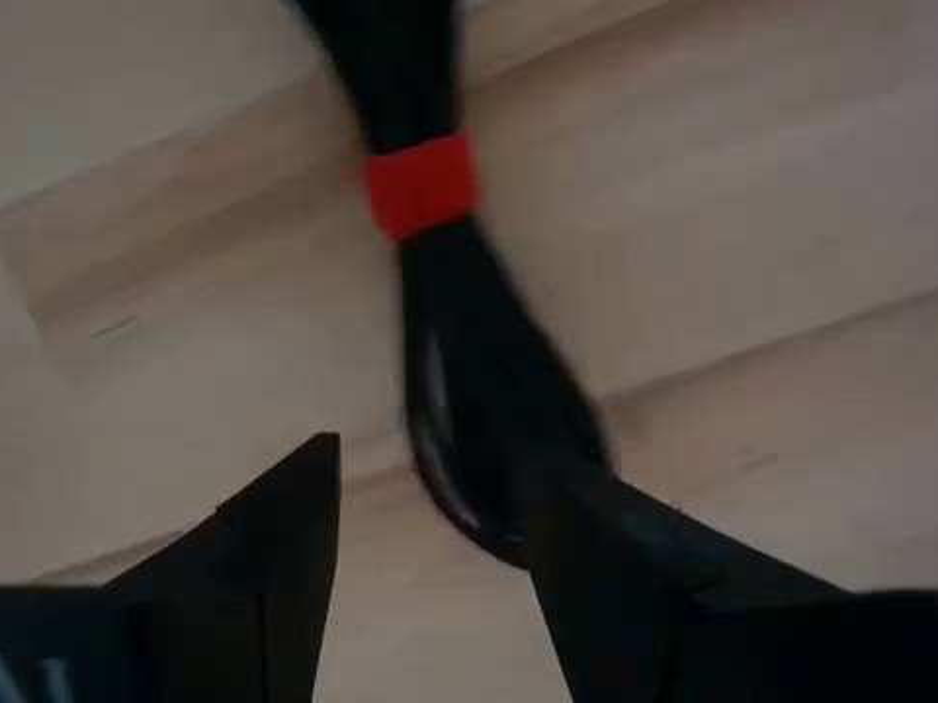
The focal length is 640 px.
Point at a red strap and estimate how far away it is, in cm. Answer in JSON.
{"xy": [421, 178], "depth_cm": 12.3}
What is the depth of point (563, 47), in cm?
13.3
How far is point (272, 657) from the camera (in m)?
0.061
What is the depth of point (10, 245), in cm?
15.2
